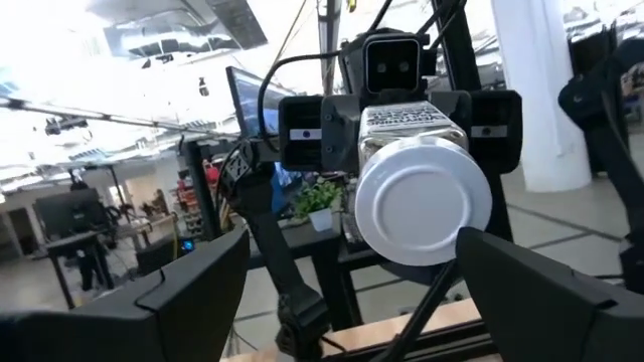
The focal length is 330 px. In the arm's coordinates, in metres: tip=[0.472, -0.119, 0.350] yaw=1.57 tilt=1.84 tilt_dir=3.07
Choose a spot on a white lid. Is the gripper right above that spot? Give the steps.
White lid: pixel (423, 205)
Going straight down, the gripper lands at: (355, 240)
Offset right in the picture ≈ 0.024 m
Offset up in the picture ≈ -0.005 m, after correcting for the viewing angle (in raw pixels, the point is above the landing spot)
Picture right, in the arm's axes = (cos(yaw), sin(yaw)) = (cos(1.57), sin(1.57)) = (0.001, 1.000)
Picture up, in the arm's axes = (-sin(yaw), cos(yaw)) = (-1.000, 0.001)
Move = offset right · picture right + offset up · picture up = 0.024 · (0.001, 1.000) + (-0.005) · (-1.000, 0.001) = (0.005, 0.024) m
New position = tip + move = (0.472, -0.119) + (0.005, 0.024) = (0.477, -0.095) m
Length of the move = √(0.005² + 0.024²) = 0.025 m
Lined up (within 0.02 m)? 0.025 ≥ 0.02, so no
